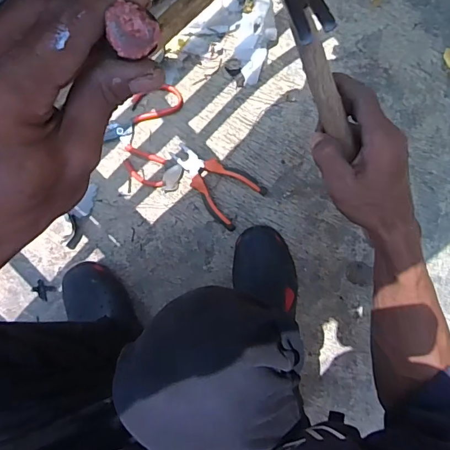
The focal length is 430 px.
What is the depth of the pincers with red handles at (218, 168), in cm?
67.6
